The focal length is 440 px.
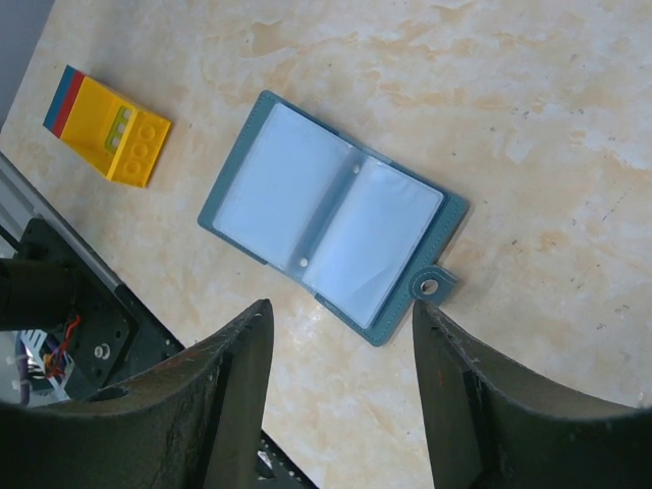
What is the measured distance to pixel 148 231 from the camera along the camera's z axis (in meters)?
0.395

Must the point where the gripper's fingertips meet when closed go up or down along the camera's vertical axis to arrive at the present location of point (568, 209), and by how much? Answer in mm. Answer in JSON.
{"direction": "up", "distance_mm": 40}

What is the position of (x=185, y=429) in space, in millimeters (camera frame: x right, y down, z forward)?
(-22, 29, 70)

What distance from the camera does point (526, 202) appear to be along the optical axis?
23.9 cm

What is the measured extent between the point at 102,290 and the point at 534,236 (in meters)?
0.361

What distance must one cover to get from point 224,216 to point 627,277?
23.9 cm

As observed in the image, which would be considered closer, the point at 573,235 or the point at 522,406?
the point at 522,406

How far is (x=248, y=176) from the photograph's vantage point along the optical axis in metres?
0.294

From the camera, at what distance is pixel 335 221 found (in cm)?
29.0

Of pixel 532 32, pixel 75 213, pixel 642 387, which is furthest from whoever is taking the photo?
pixel 75 213

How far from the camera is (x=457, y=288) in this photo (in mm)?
253

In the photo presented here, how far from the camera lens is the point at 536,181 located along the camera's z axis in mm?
237

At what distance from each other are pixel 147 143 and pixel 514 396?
0.378 m

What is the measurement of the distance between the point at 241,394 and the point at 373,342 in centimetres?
17.6

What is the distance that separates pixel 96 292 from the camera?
0.405 m

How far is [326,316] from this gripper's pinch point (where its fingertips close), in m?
0.150

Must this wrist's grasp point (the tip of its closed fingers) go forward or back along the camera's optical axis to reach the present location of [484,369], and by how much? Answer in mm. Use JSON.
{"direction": "back", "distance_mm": 64}

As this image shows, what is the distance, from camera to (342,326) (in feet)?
0.947

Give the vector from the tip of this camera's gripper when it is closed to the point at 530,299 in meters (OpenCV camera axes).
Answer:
(0.105, 0.008, 0.083)

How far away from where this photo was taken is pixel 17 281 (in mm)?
374

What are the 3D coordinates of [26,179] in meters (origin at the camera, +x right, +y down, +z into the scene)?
(-0.333, -0.072, 0.510)

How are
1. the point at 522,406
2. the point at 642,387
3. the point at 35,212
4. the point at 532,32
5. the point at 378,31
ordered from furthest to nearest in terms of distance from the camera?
the point at 35,212 → the point at 378,31 → the point at 532,32 → the point at 642,387 → the point at 522,406

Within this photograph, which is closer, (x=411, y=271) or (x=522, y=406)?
(x=522, y=406)

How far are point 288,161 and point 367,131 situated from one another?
0.186 feet

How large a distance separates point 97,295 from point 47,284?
0.040 meters

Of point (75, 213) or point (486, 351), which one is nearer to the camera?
point (486, 351)

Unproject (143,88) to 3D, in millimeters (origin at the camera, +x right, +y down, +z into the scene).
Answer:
(-169, -145, 420)
